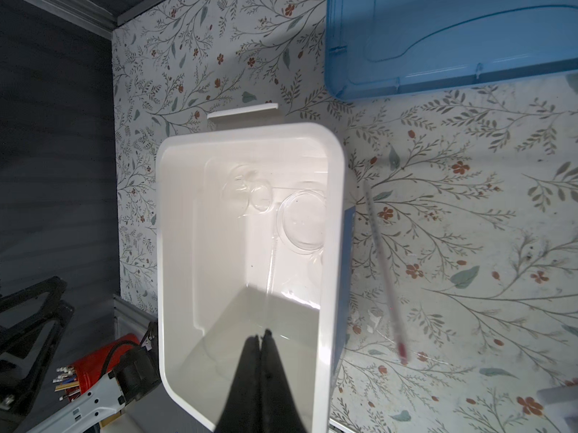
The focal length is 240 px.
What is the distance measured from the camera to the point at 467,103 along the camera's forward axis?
29.2 centimetres

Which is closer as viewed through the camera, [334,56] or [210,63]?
[334,56]

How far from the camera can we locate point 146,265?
61.1 centimetres

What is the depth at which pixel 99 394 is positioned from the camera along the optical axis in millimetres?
411

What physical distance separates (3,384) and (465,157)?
18.60 inches

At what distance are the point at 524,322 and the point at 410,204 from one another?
15.7 centimetres

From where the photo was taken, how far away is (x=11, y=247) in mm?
490

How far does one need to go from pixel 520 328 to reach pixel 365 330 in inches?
6.39

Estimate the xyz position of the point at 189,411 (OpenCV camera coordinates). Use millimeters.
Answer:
(-131, 240, 310)

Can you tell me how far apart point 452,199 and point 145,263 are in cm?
66.4

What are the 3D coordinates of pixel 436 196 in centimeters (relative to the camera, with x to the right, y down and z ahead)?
(17.4, -2.3, 31.5)

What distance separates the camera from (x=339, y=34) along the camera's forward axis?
13.17 inches

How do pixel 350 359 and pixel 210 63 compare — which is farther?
pixel 210 63

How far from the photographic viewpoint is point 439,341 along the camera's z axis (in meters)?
0.329

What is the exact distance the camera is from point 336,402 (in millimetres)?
400

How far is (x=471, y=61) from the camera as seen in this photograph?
0.928 feet

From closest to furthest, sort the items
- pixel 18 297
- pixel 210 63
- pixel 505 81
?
pixel 18 297 < pixel 505 81 < pixel 210 63

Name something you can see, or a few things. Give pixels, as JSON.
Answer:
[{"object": "round clear dish", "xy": [301, 224]}]
